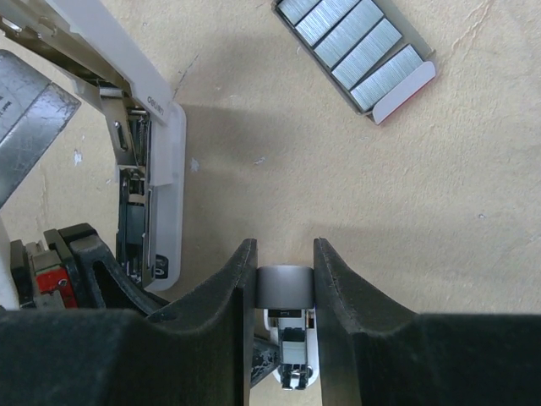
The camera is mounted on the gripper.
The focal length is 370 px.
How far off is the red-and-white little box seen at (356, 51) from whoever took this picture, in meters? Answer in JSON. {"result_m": 0.174}
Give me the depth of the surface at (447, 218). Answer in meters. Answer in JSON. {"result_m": 0.184}
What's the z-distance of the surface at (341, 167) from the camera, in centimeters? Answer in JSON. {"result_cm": 19.0}
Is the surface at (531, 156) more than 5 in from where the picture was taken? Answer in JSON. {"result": true}
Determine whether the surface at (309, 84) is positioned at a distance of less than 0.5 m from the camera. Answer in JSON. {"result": true}
